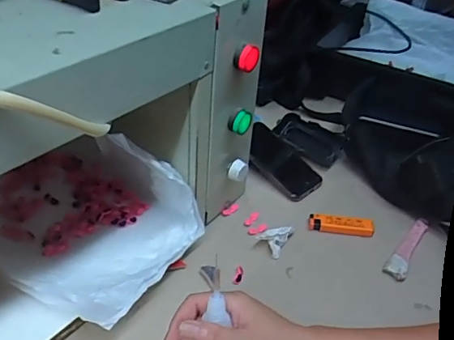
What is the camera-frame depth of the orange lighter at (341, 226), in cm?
60.6
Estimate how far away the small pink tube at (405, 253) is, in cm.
58.3
